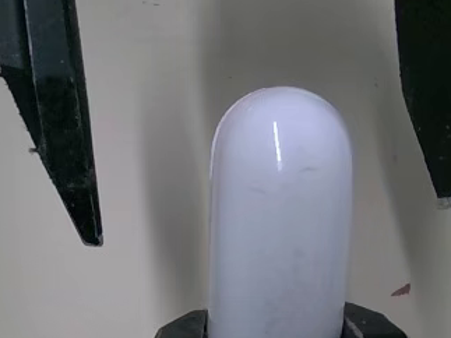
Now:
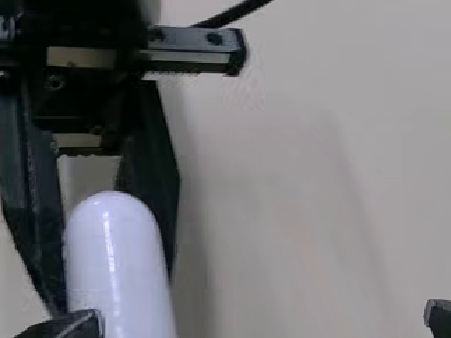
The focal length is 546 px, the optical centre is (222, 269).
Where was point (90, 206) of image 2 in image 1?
moved
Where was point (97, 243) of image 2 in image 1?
moved
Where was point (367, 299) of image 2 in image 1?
out of view
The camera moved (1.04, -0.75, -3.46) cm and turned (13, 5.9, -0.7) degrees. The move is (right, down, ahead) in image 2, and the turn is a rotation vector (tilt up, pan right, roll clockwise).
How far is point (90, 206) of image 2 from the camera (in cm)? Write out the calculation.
Match in image 1: it moved, so can't triangulate
Estimated depth ≈ 12.4 cm
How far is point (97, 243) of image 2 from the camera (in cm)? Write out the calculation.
Match in image 1: it moved, so can't triangulate
Estimated depth ≈ 11.6 cm
